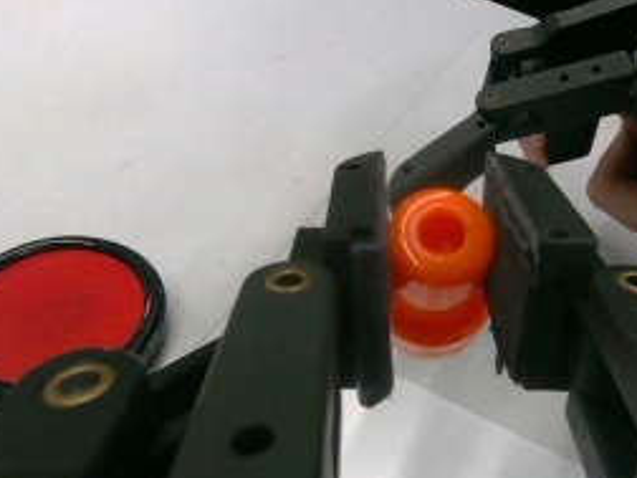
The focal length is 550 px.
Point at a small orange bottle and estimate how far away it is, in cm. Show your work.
Pixel: (443, 236)
Edge pixels: (442, 190), (442, 355)
Size in pixels = 355 - 190 = 165 px
Actual size ≈ 3.4 cm
Depth = focal length * actual size / size in pixels = 550 * 3.4 / 165 = 11.3 cm
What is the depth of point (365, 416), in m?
0.197
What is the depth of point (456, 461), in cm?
19.3
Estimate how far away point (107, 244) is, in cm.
20.6
